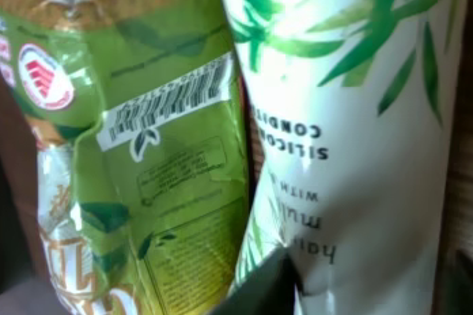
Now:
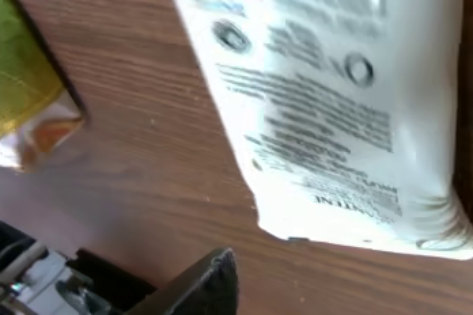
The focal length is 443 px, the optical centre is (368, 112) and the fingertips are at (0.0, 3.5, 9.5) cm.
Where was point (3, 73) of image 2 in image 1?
[207, 247]
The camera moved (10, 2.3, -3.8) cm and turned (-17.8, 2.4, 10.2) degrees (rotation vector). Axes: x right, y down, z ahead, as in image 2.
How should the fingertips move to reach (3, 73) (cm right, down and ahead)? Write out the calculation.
Same point in image 1: (207, 247)
Lens distortion: small
Corrected for the turn = (207, 247) rotated by (17.8, -2.4, -10.2) degrees = (208, 134)
Disparity in x = 208 - 3 = 205 px
Pixels from centre = 208 - 368 = -160 px
Depth = (focal length × move right - pixels from centre × move ahead) / disparity = (443 × 10 - (-160) × (-3.8)) / 205 = (4430 - 608) / 205 = 3822 / 205 = 18.6 cm
Right of the camera ≈ -15.6 cm
Down from the camera ≈ -1.6 cm
Offset = (right, down, depth) - fingertips = (-15.6, -1.6, 18.6) - (0.0, 3.5, 9.5) = (-15.6, -5.1, 9.1) cm
Between the fingers? no
